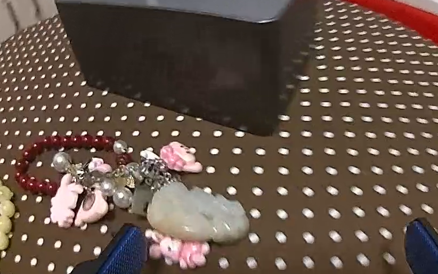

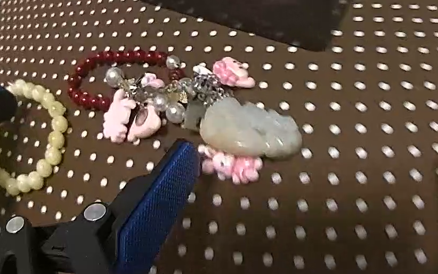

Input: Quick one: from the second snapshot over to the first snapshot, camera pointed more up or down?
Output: up
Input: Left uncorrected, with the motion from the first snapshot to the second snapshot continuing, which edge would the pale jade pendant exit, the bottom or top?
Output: top
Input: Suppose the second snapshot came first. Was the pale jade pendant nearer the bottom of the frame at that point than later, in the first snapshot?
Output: no
